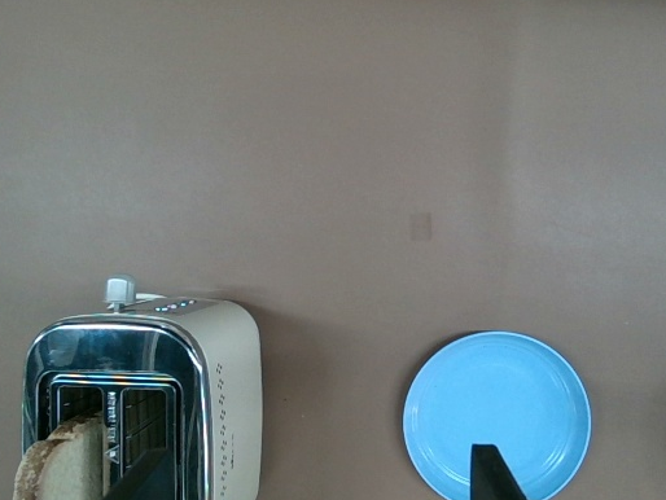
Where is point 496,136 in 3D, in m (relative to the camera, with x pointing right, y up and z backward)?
(0.179, 0.123, -0.542)

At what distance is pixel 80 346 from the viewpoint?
0.398 m

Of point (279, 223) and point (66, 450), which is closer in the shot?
point (66, 450)

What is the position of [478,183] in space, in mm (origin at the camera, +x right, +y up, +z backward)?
(159, 73, -544)

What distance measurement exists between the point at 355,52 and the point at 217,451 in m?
0.427

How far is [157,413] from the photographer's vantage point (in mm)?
440

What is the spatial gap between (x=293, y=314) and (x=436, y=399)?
183mm

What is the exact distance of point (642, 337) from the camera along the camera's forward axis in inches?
20.67

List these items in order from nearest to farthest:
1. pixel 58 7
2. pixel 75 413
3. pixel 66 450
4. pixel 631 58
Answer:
1. pixel 66 450
2. pixel 75 413
3. pixel 631 58
4. pixel 58 7

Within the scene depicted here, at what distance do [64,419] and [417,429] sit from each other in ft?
1.115

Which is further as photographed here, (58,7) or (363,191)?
(58,7)

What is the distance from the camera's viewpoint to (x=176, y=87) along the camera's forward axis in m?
0.579

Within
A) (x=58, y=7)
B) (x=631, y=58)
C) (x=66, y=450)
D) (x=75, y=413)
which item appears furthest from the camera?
(x=58, y=7)

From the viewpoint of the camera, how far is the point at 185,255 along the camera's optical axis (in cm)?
57.8

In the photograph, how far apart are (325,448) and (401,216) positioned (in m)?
0.275

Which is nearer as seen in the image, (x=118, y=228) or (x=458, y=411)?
(x=458, y=411)

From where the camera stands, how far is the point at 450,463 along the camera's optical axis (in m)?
0.537

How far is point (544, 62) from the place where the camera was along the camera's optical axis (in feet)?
1.764

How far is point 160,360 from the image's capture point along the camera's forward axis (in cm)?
39.1

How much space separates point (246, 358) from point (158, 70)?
1.111 ft

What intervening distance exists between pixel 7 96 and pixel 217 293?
33.3 centimetres

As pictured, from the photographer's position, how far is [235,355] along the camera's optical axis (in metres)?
0.467

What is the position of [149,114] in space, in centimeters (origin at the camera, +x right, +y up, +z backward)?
(-20.7, 15.3, -58.2)
